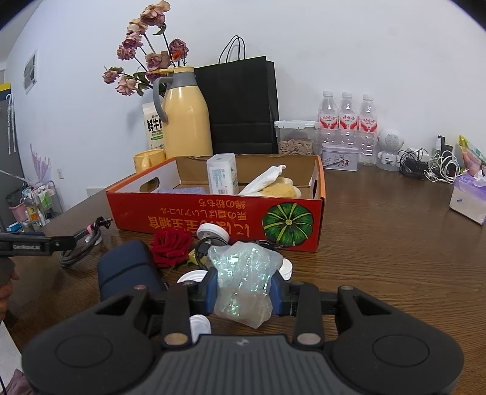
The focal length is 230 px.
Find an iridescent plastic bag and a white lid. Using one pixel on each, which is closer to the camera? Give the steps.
Iridescent plastic bag: pixel (247, 266), depth ≈ 13.7 cm
White lid: pixel (206, 229), depth ≈ 26.6 cm
Compare the depths: 13.7 < 26.6
Closer to the camera: iridescent plastic bag
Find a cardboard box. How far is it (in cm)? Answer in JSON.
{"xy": [291, 222], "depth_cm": 25.7}
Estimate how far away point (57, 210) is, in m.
1.451
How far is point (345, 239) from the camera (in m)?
0.290
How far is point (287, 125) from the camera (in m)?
0.575
